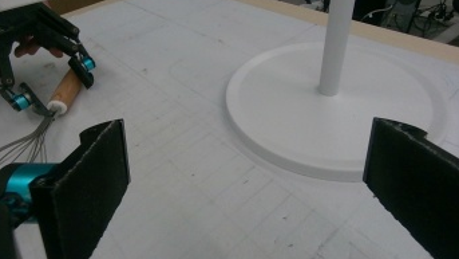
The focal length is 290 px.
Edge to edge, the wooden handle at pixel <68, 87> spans 0.9 in.
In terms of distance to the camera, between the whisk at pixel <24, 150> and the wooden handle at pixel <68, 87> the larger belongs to the wooden handle.
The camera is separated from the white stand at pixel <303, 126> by 10.1 in.
